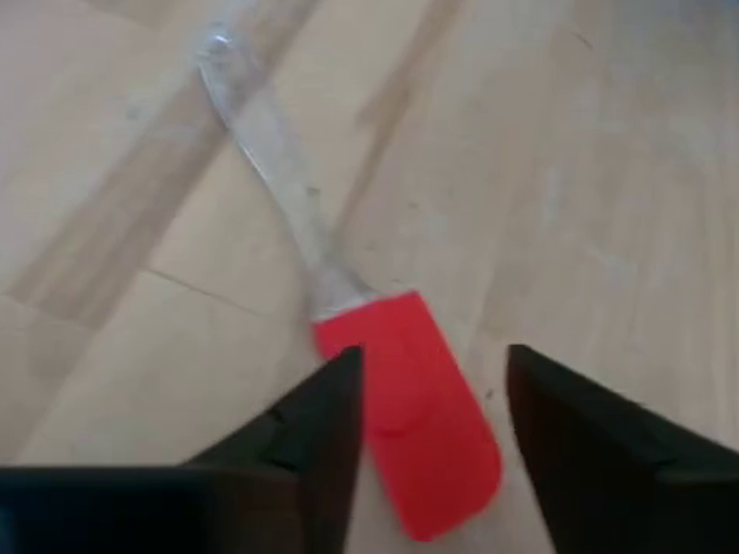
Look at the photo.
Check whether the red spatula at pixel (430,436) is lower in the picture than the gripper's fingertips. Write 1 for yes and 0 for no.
1.

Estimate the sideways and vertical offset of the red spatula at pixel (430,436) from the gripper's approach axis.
0.1 cm right; 2.5 cm down.

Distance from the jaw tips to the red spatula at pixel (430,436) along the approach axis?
Approx. 0.8 cm.

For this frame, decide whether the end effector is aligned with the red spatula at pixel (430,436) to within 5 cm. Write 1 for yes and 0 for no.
1

